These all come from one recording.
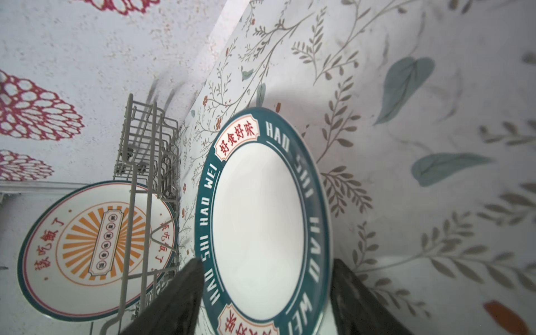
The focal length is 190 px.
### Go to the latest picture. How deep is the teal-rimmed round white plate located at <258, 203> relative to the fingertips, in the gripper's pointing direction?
6.5 centimeters

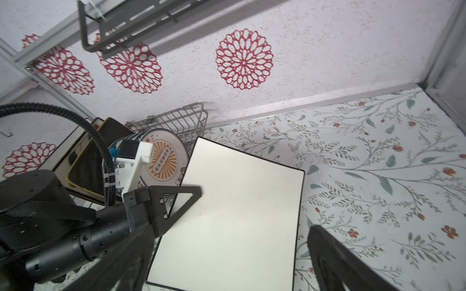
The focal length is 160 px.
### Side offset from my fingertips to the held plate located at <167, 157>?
left: 18.2 centimeters

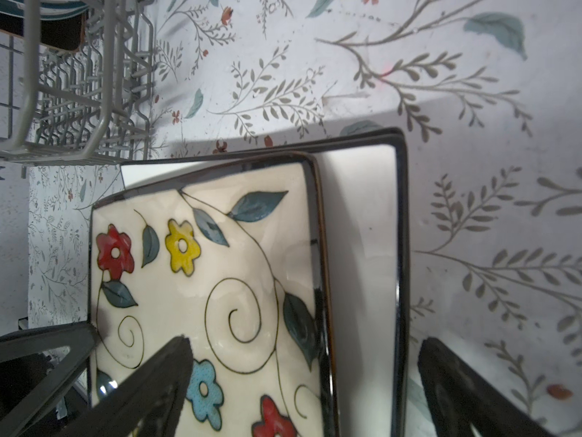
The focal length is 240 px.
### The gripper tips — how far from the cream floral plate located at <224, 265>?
6.1 centimeters

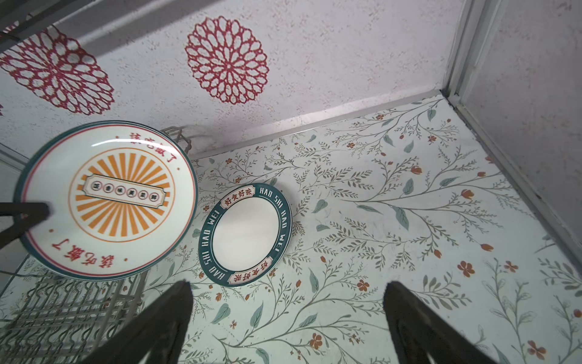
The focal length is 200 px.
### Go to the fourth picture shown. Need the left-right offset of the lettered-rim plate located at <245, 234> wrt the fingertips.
left: 7.7 centimeters

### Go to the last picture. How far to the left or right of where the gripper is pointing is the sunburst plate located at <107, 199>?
left: 22.2 centimeters

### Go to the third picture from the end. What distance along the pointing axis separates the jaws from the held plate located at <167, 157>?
34.9 centimeters

